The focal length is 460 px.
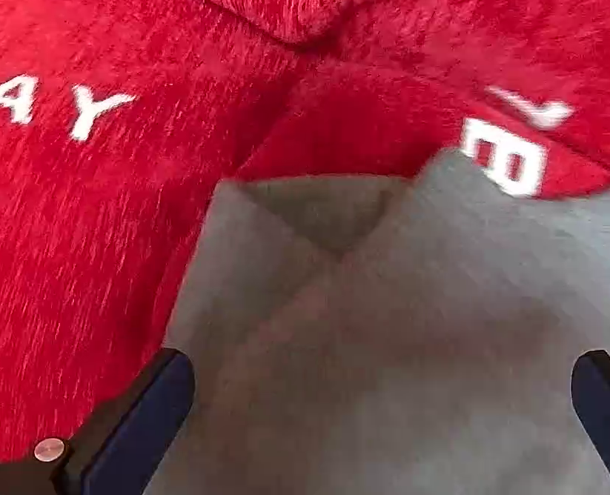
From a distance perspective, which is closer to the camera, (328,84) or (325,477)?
(325,477)

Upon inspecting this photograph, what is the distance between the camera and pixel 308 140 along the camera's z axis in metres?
0.194

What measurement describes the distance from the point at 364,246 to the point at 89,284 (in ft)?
0.343

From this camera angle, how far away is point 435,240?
15.6 cm

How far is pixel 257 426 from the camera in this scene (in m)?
0.125

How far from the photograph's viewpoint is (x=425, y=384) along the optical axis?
0.437 feet

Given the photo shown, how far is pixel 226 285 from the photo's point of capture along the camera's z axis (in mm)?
145

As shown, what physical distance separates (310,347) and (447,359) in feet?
0.142

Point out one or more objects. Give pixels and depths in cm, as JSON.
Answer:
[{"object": "small grey garment", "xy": [415, 382], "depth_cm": 13.3}]

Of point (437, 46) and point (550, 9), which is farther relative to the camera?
point (437, 46)

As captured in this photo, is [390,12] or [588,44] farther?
[390,12]

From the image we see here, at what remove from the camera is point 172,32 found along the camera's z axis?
199 millimetres

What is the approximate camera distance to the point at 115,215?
0.564ft

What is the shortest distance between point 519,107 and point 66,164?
18.8 centimetres

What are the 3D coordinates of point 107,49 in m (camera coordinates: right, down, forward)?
(-0.097, -0.091, 0.189)

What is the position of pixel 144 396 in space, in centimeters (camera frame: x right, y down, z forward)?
(-3.7, 3.3, 9.6)

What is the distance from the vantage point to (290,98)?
21.0 cm

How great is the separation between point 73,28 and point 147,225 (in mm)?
112
